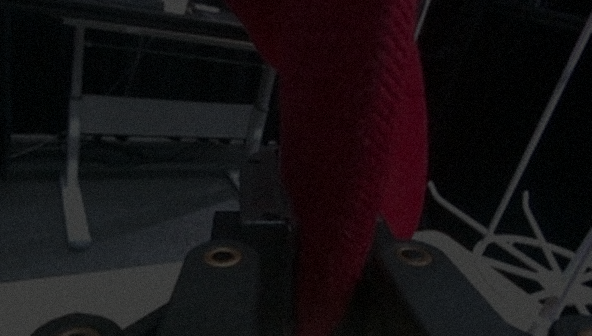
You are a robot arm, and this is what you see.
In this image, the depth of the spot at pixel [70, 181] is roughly one hundred fifty centimetres.
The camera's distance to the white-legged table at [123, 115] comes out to one hundred fifty-five centimetres.
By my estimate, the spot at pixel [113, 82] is one hundred sixty-three centimetres from the camera.
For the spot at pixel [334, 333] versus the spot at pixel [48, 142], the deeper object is the spot at pixel [48, 142].
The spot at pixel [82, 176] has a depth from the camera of one hundred sixty-six centimetres.
